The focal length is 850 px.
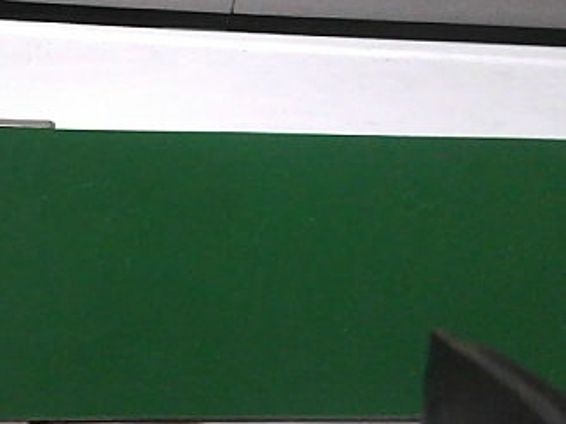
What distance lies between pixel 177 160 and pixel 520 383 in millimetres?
292

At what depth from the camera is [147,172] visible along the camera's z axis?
0.37 meters

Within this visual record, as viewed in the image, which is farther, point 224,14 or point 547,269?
point 224,14

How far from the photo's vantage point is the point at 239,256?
0.35m

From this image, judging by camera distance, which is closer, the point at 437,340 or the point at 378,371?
the point at 437,340

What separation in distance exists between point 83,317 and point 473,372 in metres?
0.23

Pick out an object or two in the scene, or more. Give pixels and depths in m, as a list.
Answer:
- green conveyor belt [283, 281]: 0.341 m

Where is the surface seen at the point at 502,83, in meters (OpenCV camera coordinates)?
(0.142, -0.084, 0.579)

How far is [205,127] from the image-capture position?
0.50 meters

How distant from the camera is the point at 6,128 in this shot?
373mm

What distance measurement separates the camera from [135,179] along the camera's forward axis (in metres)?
0.37

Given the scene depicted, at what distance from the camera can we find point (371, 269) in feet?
1.16

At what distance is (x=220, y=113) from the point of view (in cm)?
51.4

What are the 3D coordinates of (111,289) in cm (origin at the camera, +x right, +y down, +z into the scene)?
(-6.6, 3.0, 32.3)

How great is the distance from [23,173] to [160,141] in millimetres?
64

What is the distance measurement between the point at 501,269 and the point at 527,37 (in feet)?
0.98

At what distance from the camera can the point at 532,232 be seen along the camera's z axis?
1.260 feet

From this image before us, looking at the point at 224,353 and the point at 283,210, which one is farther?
the point at 283,210
